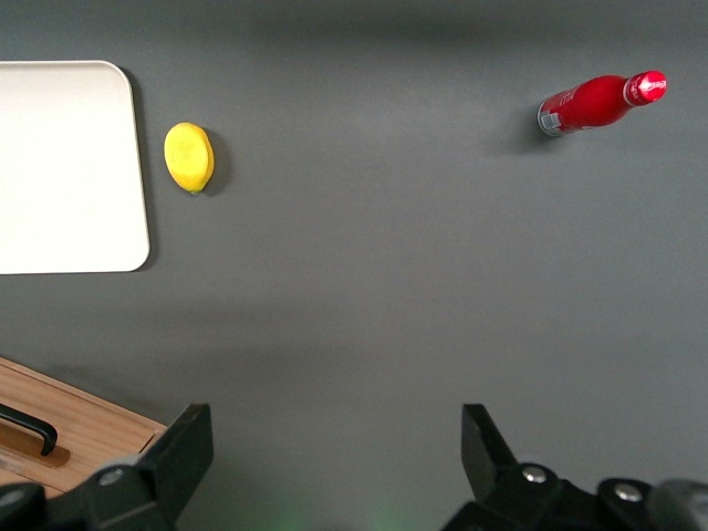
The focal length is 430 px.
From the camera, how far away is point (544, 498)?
87mm

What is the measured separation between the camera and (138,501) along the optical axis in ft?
0.303

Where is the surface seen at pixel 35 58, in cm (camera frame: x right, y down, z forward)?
(-41.0, -26.4, 53.6)

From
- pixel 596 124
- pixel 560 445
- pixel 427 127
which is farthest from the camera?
pixel 560 445

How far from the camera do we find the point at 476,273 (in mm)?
606

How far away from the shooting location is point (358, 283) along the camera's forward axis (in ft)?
1.979

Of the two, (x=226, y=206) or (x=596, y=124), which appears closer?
(x=596, y=124)

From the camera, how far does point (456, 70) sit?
554 millimetres

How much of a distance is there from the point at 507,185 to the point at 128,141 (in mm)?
510

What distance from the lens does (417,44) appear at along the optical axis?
547 millimetres

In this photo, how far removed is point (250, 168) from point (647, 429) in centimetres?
71.7

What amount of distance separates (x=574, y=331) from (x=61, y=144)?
2.490 feet

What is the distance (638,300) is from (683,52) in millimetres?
339

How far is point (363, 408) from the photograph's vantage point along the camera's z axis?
2.098 feet

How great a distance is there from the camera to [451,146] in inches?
22.51

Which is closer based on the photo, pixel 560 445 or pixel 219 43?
pixel 219 43

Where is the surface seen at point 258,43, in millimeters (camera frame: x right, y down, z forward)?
(-129, -284, 541)

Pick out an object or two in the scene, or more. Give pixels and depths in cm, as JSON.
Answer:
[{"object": "cabinet", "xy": [89, 425], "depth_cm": 56.8}]
